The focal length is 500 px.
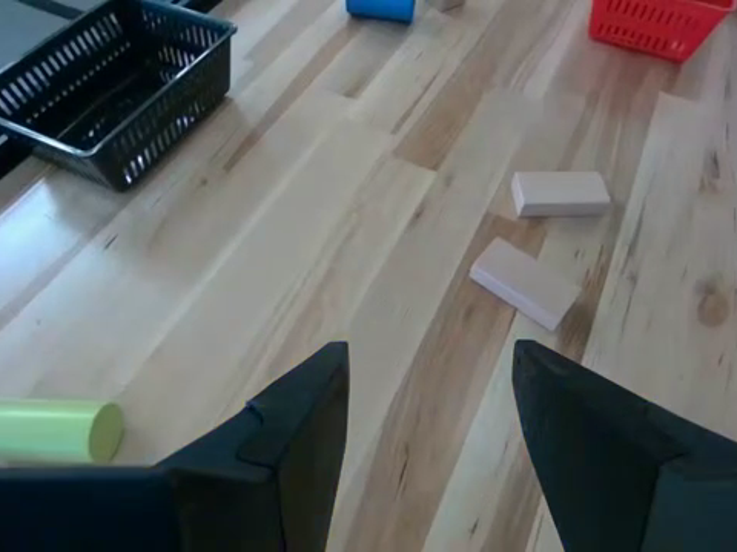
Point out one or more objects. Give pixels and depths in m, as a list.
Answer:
- lime cylinder (43, 433): 0.241 m

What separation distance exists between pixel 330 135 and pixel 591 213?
0.661ft

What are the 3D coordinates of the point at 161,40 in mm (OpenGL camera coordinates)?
(-168, 192, -412)

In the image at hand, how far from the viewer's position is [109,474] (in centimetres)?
3.6

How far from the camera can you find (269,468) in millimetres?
58

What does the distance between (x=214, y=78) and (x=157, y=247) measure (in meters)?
0.141

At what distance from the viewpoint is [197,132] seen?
1.280 feet

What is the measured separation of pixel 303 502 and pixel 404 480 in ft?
0.639

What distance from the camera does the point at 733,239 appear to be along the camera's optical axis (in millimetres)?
327

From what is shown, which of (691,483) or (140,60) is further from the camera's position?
(140,60)

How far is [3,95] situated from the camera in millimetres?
346

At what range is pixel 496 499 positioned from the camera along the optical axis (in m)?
0.242

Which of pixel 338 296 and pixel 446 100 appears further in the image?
pixel 446 100

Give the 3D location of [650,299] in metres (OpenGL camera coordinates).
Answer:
(0.177, -0.015, -0.303)

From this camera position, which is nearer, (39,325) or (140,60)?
(39,325)

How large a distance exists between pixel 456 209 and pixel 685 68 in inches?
10.92

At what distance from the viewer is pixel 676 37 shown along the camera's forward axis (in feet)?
1.353

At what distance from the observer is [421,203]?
0.349 meters
